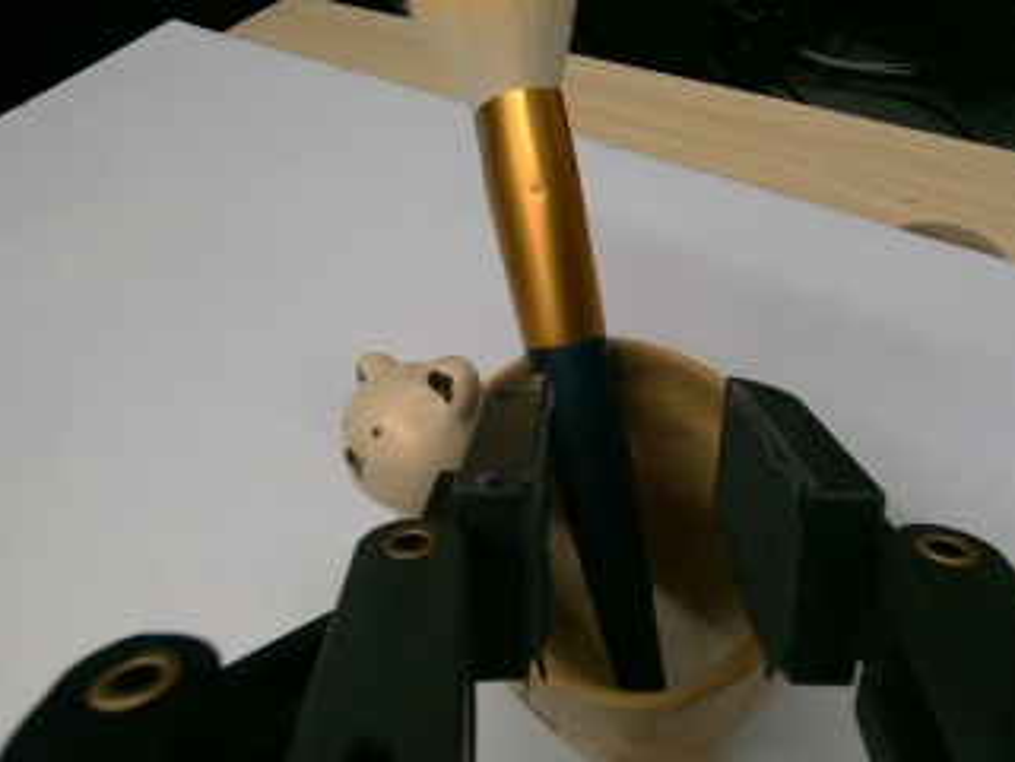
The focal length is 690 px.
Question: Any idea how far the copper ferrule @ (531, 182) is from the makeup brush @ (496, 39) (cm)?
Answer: 2.0

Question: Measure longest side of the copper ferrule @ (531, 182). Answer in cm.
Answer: 3.8

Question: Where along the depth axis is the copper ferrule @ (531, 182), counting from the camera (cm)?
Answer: 10.5

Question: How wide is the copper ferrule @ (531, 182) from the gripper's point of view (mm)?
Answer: 14

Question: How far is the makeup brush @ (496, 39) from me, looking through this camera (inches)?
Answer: 3.9

